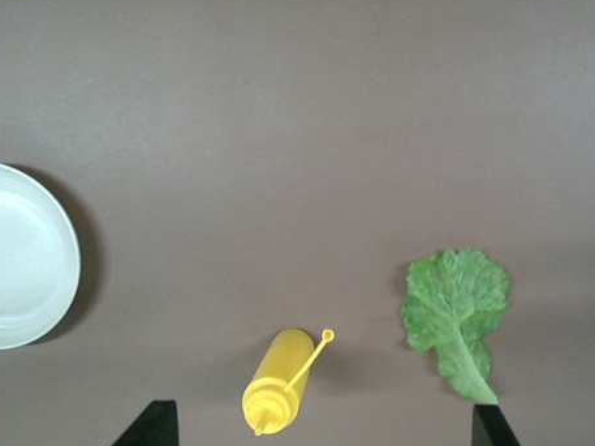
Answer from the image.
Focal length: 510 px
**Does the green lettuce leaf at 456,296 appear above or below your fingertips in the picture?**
The green lettuce leaf at 456,296 appears above the fingertips in the picture.

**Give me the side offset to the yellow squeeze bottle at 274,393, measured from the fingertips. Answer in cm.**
Should be 5.9 cm left.

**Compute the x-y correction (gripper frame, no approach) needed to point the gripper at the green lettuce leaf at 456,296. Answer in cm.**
Move 11.3 cm right and 5.0 cm down.

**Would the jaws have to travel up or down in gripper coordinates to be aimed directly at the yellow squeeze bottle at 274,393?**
Go down.

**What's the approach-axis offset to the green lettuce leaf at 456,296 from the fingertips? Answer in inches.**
I'd say 14.3 in.

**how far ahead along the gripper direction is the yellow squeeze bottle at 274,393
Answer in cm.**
Looks like 23.6 cm.

